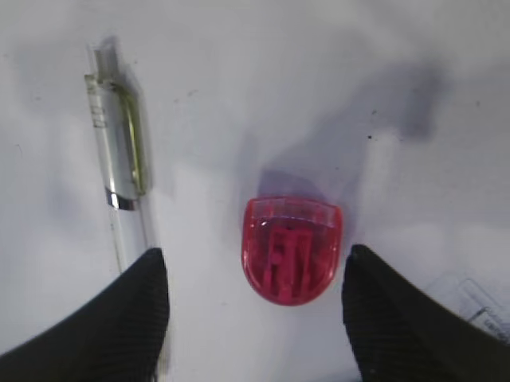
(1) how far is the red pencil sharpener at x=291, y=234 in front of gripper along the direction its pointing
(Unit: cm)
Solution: The red pencil sharpener at x=291, y=234 is 2cm ahead.
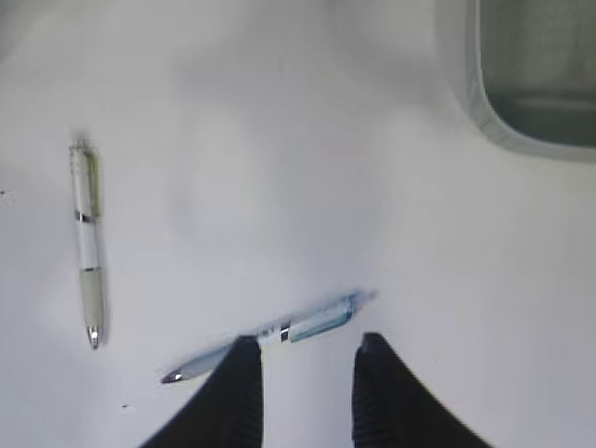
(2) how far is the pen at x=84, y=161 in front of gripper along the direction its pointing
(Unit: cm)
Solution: The pen at x=84, y=161 is 25cm ahead.
